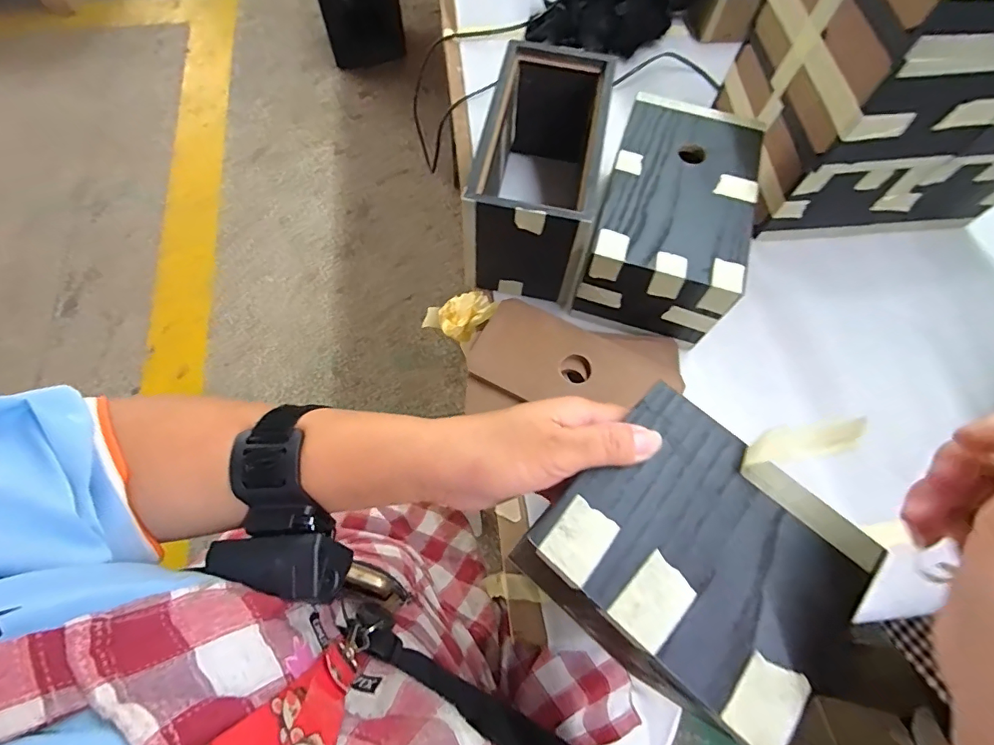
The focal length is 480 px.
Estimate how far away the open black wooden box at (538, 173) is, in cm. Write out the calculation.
Edges: (556, 46), (508, 294)
True size ≈ 26.4 cm
Size in pixels = √((556 − 508)² + (294 − 46)²) = 253 px
Distance = focal length × true size / size in pixels = 480 × 26.4 / 253 = 50.1 cm
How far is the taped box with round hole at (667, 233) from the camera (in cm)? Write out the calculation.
Edges: (712, 109), (648, 332)
True size ≈ 23.6 cm
Size in pixels = √((712 − 648)² + (332 − 109)²) = 232 px
Distance = focal length × true size / size in pixels = 480 × 23.6 / 232 = 48.8 cm
